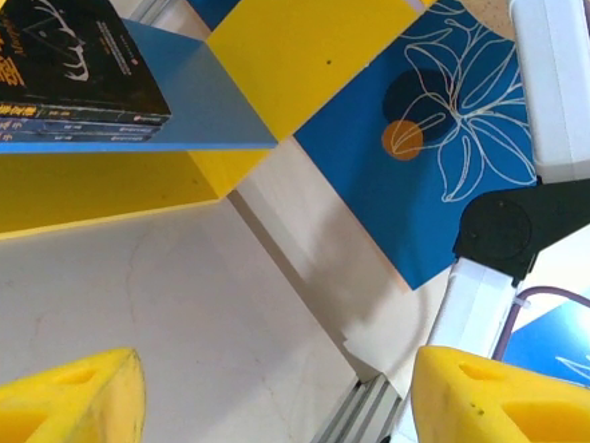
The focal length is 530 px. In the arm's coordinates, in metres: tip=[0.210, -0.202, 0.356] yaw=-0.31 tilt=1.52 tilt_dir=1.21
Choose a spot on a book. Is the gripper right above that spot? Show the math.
Book: pixel (56, 58)
Where the gripper would land: below the picture
Error right in the picture ~ -0.094 m
Error up in the picture ~ 0.331 m
Picture right, in the arm's axes = (cos(yaw), sin(yaw)) = (cos(-0.31), sin(-0.31)) = (0.952, -0.305)
Picture up, in the arm's axes = (-sin(yaw), cos(yaw)) = (0.305, 0.952)
Move = error right * picture right + error up * picture up = -0.094 * (0.952, -0.305) + 0.331 * (0.305, 0.952) = (0.011, 0.344) m
New position = tip + move = (0.210, -0.202) + (0.011, 0.344) = (0.221, 0.142) m
Distance to move = sqrt(0.011**2 + 0.344**2) = 0.344 m
Lined up (within 0.02 m)? 0.344 >= 0.02, so no
